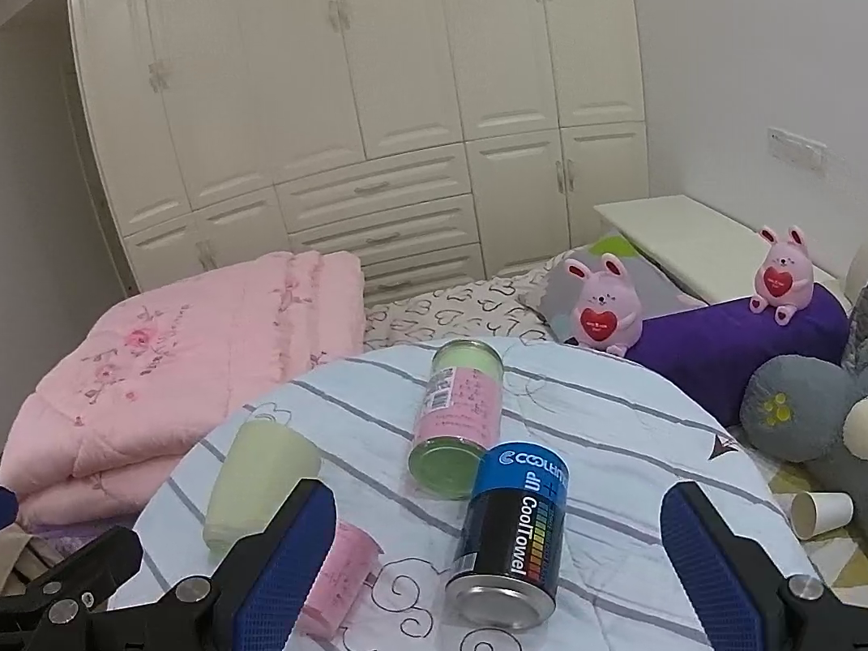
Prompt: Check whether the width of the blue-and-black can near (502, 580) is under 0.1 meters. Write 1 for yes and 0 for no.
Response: 1

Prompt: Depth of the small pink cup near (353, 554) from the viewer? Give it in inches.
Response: Approximately 12 inches.

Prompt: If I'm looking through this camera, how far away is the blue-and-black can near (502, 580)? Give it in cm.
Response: Approximately 25 centimeters.

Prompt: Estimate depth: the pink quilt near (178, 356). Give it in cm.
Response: Approximately 102 centimeters.

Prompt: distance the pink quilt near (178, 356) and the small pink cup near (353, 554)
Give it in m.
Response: Approximately 0.99 meters.

